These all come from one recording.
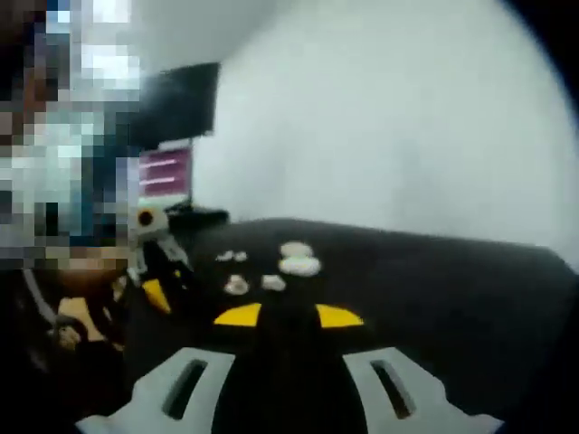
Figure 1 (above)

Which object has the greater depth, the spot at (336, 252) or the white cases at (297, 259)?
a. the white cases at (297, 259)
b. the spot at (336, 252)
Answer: b
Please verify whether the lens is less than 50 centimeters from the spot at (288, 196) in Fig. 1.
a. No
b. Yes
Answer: a
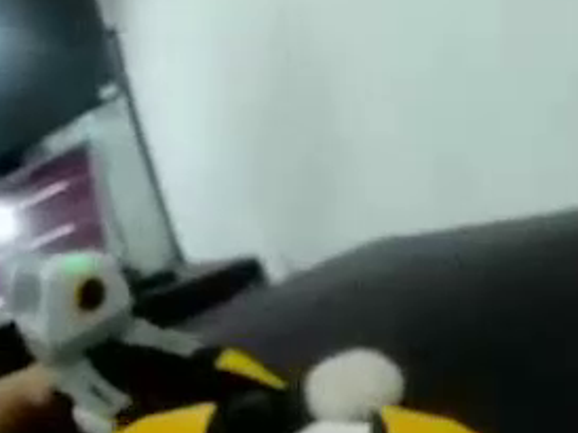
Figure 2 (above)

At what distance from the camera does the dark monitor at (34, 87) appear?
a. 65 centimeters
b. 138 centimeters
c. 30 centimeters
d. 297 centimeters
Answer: a
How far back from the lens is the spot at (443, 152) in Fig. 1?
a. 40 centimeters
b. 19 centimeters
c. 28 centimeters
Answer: a
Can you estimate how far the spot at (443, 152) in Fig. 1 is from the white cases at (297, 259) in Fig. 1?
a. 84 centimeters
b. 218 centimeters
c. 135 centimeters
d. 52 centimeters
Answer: d
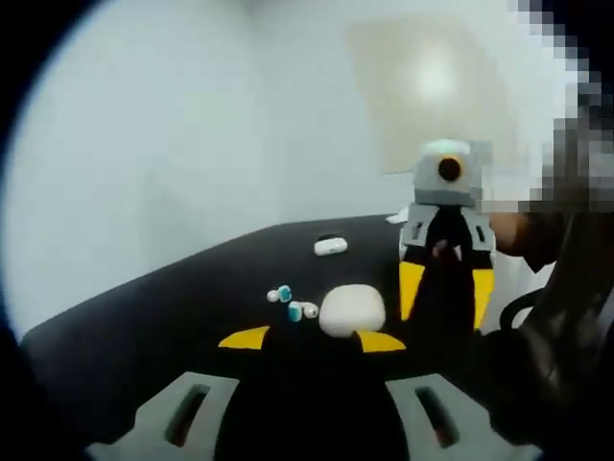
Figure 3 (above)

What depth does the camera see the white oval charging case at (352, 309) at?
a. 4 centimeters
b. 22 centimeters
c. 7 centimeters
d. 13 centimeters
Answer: d
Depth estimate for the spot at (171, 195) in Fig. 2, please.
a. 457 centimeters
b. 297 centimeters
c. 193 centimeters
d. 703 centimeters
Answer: c
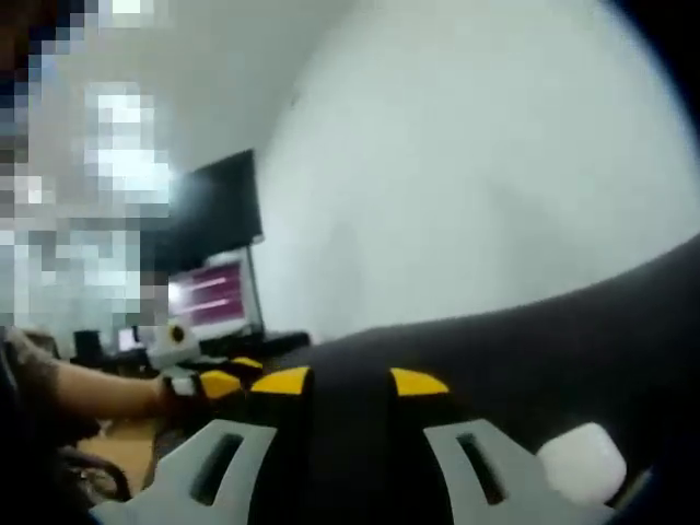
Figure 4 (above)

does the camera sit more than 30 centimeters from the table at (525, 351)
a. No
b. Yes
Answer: a
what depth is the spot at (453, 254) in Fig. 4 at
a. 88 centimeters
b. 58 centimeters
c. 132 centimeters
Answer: b
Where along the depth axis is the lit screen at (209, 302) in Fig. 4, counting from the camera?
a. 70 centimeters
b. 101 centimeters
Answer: a
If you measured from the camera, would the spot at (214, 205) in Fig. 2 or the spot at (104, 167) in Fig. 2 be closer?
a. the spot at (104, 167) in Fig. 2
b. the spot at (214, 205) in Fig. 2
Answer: a
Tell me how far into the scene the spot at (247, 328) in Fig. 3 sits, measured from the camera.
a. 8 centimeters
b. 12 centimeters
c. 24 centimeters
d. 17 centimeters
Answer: d
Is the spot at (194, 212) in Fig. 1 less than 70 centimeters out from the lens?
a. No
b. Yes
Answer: a
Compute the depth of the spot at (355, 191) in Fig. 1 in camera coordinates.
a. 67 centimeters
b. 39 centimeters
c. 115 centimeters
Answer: a
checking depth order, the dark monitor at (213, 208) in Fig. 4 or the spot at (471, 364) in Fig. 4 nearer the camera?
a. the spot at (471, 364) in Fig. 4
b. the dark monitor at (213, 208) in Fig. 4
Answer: a
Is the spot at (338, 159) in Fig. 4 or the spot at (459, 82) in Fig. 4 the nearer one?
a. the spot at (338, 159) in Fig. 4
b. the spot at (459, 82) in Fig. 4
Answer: b
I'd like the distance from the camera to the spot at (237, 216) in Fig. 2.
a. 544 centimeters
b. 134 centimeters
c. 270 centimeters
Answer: b
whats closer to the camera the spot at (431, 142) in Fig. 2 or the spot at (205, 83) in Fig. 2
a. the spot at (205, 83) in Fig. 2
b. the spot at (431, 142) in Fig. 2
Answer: b
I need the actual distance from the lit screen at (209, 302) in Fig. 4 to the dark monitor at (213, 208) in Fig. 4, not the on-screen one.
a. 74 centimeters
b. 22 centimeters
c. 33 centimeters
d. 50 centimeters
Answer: c
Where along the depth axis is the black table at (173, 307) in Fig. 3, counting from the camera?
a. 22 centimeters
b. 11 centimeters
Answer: a
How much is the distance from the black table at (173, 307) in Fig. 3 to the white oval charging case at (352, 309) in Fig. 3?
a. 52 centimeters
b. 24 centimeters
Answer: b
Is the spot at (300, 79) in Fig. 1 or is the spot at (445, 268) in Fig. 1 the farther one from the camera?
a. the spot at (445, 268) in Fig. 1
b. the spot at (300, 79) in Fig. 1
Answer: b
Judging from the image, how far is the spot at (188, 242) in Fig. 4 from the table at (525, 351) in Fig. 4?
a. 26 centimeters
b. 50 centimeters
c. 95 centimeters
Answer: c
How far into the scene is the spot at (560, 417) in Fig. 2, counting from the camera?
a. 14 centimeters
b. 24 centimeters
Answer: a
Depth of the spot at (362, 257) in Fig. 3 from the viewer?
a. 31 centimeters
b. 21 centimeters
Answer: a
